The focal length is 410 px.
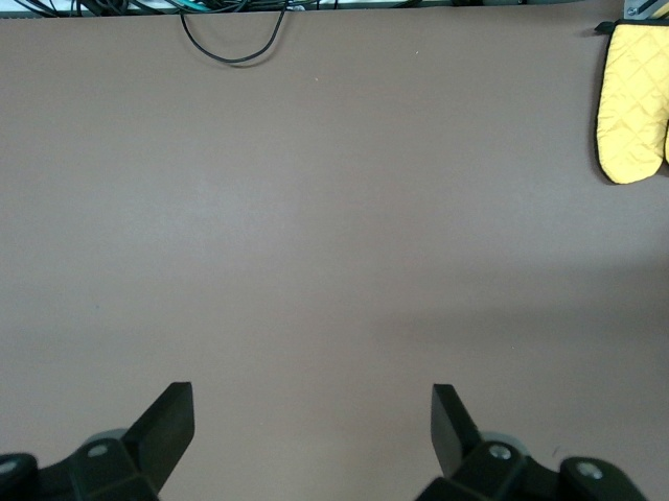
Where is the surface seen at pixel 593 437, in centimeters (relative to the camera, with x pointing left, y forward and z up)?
(-39.5, 62.1, -28.3)

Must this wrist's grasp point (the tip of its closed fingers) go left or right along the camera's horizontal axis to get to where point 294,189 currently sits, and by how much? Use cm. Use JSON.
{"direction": "left", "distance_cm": 5.5}

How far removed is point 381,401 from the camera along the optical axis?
2.044 ft

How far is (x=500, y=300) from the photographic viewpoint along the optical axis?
24.18 inches

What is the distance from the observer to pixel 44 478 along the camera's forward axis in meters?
0.100

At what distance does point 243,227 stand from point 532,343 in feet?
1.564

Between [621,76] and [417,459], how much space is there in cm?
65.1

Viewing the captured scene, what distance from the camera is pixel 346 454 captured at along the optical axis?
0.628 metres

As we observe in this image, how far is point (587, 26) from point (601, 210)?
0.898ft

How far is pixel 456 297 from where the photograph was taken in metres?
0.615

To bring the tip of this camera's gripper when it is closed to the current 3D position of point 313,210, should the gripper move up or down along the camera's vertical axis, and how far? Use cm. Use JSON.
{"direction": "up", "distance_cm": 13.0}

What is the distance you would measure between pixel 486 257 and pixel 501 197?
92 mm

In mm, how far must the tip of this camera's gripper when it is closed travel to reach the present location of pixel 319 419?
501

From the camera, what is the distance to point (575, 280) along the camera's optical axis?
24.07 inches

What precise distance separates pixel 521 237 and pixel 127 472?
616mm

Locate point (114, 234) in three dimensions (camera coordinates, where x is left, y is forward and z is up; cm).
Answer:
(34.4, 62.0, 3.2)

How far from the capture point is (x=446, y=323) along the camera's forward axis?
616mm

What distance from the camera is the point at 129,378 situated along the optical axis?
629 millimetres

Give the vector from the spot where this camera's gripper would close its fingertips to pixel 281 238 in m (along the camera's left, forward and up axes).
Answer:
(0.075, 0.451, 0.087)

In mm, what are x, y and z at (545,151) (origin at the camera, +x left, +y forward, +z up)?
(-311, 605, 155)

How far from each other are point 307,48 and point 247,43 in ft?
0.301

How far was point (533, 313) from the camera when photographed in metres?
0.614
